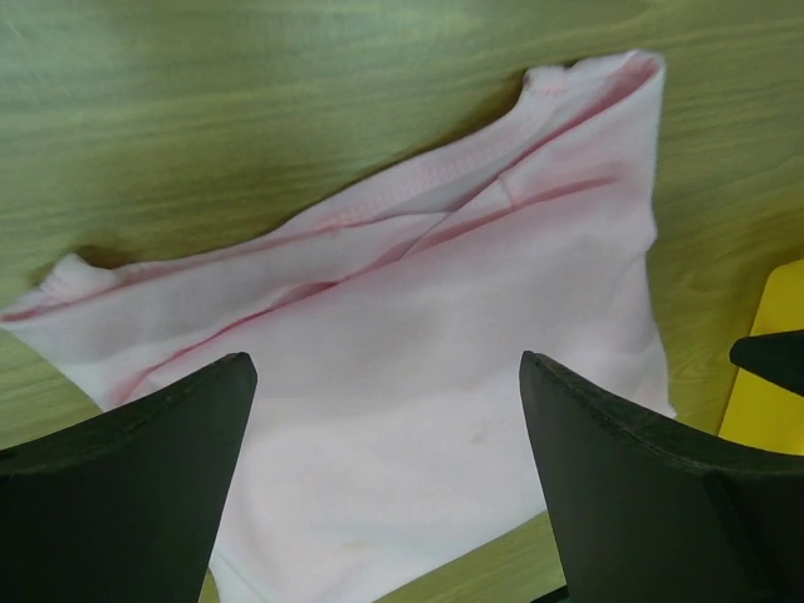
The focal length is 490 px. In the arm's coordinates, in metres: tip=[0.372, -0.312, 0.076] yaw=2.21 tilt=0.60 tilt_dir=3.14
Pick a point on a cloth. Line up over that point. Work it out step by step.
Cloth: pixel (386, 313)
Spot straight below the gripper: (350, 313)
Gap right in the picture ~ 0.012 m
Gap up in the picture ~ 0.000 m
Picture right, in the arm's axes = (cos(yaw), sin(yaw)) = (cos(2.21), sin(2.21)) = (-0.597, 0.803)
Picture up, in the arm's axes = (-sin(yaw), cos(yaw)) = (-0.803, -0.597)
Move = gap right * picture right + gap up * picture up = 0.012 * (-0.597, 0.803) + 0.000 * (-0.803, -0.597) = (-0.007, 0.010) m
Goal = tip + move = (0.372, -0.312) + (-0.007, 0.010) = (0.365, -0.302) m
Distance to move = sqrt((-0.007)**2 + 0.010**2) = 0.012 m
Already lined up (within 0.02 m)? 0.012 < 0.02, so yes
